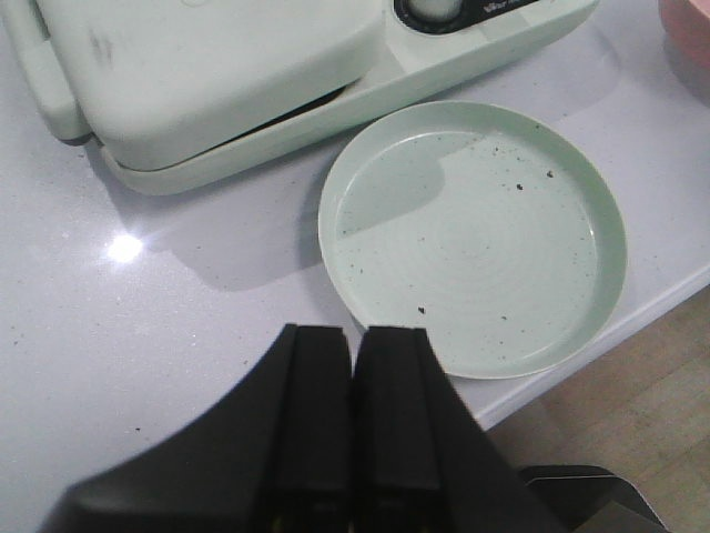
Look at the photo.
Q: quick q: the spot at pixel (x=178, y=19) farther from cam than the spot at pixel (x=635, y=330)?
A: No.
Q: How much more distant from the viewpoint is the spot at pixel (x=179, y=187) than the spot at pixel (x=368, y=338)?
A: 199 mm.
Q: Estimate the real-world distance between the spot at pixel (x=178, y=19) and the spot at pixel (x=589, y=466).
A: 1016 mm.
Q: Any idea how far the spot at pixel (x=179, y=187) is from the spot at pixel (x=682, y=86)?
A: 372 mm.
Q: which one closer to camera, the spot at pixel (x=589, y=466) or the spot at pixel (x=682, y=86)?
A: The spot at pixel (x=682, y=86).
